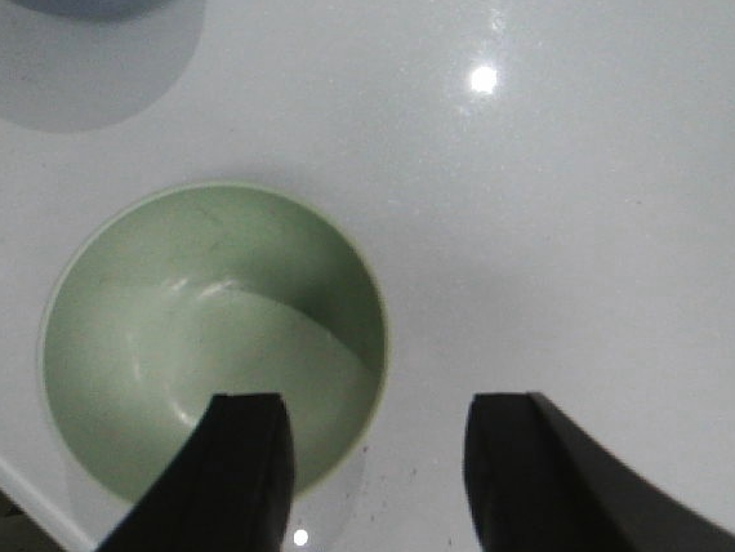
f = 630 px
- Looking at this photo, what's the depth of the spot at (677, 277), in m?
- 0.302m
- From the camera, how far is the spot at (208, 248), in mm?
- 273mm
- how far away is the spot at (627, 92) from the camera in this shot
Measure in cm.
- 32.2cm
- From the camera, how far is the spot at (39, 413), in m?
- 0.292m
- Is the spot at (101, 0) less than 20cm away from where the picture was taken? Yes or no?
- No
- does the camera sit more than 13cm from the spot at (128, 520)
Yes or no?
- No
